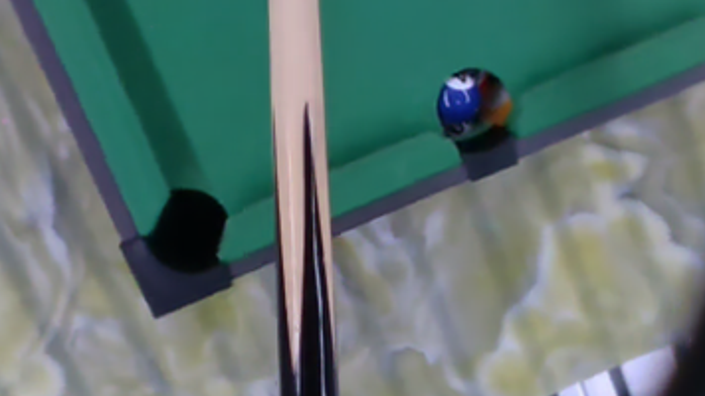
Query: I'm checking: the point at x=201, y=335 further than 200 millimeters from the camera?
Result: Yes.
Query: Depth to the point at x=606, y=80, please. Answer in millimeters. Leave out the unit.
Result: 412
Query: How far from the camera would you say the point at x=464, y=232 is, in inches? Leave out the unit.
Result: 19.4
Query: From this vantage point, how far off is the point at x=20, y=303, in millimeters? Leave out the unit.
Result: 468
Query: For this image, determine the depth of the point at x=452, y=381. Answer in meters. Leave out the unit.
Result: 0.511
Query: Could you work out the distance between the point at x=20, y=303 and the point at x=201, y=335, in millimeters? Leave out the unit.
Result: 97
